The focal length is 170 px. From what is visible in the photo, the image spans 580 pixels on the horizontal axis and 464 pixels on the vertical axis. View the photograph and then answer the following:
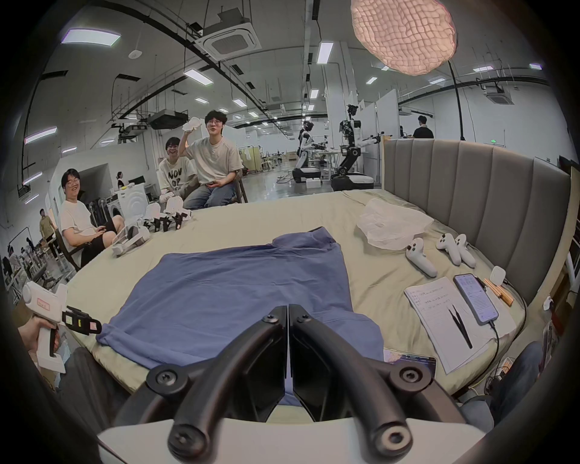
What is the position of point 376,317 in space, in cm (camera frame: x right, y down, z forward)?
(16.6, 16.4, 27.7)

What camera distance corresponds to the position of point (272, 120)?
6.37 m

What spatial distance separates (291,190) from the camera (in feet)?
11.86

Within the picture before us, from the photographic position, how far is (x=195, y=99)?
4.99 metres

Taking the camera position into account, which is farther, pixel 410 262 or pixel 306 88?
pixel 306 88

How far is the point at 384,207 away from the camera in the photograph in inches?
22.36

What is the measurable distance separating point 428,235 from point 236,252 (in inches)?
26.74

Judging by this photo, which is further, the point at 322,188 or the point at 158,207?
the point at 322,188

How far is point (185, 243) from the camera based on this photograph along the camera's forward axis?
0.66 meters

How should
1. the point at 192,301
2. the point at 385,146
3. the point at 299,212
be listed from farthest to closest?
the point at 385,146, the point at 299,212, the point at 192,301

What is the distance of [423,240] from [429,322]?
0.34 meters

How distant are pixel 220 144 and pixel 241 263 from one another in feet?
4.56

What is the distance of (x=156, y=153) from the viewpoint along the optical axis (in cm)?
543.7

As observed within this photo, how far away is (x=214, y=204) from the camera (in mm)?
1295

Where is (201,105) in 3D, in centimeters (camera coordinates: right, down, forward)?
(-378.1, -539.1, 535.1)

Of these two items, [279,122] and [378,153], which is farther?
[279,122]

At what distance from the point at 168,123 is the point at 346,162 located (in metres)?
7.03

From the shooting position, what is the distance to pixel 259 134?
6647mm

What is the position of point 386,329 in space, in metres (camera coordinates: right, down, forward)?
(0.174, 0.177, 0.248)

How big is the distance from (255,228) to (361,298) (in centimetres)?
51.7

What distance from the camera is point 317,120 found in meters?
6.11

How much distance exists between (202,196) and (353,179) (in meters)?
2.11

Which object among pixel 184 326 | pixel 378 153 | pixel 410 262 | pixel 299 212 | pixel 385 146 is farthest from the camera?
pixel 378 153
